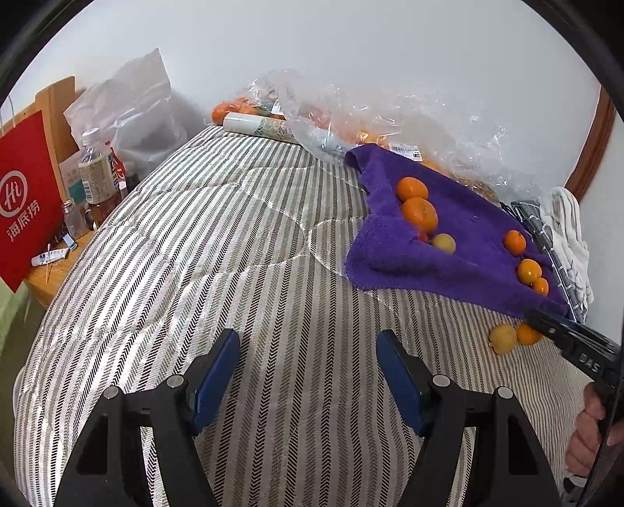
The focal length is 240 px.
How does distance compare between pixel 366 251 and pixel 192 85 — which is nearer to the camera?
pixel 366 251

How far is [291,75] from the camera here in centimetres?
27.4

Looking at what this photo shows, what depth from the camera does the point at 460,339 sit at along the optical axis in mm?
157

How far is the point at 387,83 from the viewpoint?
0.33m

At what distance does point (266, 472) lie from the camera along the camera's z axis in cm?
7.8

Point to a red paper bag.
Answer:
(27, 194)

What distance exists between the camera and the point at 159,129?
0.30 meters

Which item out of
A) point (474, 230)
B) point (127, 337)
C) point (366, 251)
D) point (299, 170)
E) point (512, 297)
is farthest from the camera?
point (474, 230)

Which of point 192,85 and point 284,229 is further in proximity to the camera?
point 192,85

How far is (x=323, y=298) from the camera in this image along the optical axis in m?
0.15

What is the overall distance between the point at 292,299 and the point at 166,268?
85 mm

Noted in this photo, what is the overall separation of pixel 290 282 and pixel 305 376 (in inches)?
2.43

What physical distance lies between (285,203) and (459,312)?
183 millimetres

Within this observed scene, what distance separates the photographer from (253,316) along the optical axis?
13.2 cm

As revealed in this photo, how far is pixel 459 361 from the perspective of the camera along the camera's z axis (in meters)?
0.14

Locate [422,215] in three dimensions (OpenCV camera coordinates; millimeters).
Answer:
(106, -52, 202)

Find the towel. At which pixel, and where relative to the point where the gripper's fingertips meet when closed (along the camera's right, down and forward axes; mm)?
(460, 241), offset (181, -69, 114)

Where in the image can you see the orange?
(527, 335)

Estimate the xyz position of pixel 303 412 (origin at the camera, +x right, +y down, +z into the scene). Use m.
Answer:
(-0.003, 0.069, 0.103)

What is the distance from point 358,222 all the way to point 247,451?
19.9cm
